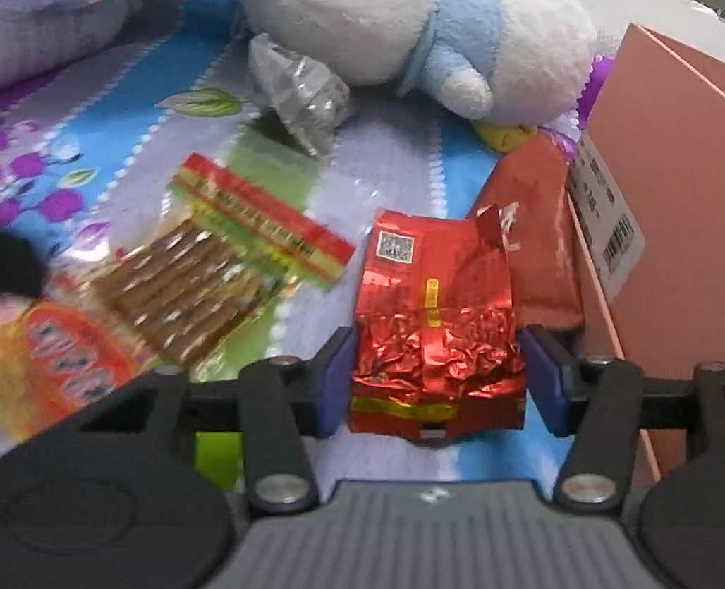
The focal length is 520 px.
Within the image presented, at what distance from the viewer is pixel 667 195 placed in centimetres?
14.9

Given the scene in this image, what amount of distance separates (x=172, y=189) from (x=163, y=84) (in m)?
0.103

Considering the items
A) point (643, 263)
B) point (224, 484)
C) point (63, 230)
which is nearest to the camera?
point (224, 484)

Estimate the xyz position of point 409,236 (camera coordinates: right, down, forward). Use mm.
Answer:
(15, -19, 172)

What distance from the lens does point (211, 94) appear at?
0.917 ft

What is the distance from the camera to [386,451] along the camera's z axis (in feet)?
0.472

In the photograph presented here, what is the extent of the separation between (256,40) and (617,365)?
0.724 feet

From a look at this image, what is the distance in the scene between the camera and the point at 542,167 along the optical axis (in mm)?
223

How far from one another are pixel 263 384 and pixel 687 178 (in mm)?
137

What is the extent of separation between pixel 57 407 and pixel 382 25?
0.236 metres

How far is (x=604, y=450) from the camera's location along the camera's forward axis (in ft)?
0.214

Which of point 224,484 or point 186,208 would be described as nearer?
point 224,484

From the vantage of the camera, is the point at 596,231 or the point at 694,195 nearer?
the point at 694,195

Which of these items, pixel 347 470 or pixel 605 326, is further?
pixel 605 326

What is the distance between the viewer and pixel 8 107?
0.760 ft

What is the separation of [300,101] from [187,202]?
0.228 ft

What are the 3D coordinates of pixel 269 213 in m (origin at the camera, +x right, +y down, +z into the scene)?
(-0.038, -0.032, 0.210)

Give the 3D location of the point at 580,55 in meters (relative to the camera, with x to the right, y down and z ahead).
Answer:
(0.124, -0.137, 0.261)

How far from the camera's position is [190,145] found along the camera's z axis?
0.241 m

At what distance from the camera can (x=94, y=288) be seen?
0.582ft

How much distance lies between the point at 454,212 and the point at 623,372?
0.561 feet

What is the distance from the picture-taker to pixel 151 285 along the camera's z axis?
0.603 ft

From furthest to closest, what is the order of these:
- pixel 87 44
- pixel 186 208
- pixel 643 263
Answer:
1. pixel 87 44
2. pixel 186 208
3. pixel 643 263
